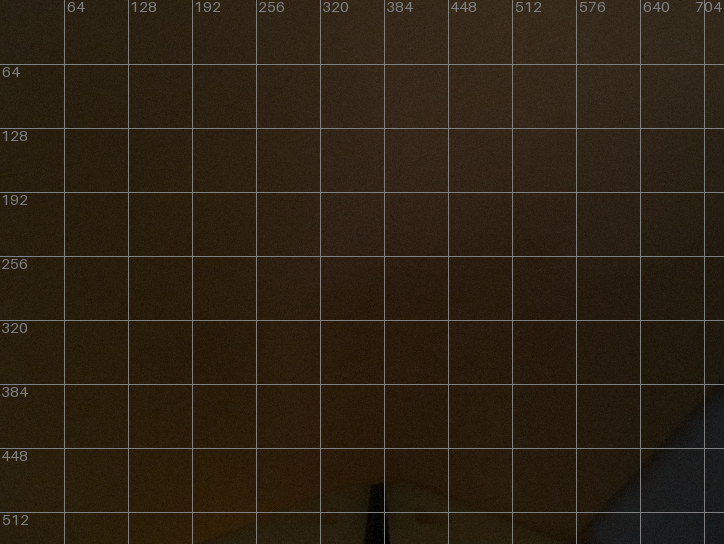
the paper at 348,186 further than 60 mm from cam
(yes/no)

Yes.

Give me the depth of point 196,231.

90 mm.

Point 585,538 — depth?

73 mm.

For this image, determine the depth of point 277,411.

92 mm.

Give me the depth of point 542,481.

75 mm.

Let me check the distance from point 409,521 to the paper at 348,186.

44 mm.

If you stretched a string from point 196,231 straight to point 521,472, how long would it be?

56 mm.

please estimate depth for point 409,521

76 mm.

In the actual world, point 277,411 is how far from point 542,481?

40 mm.

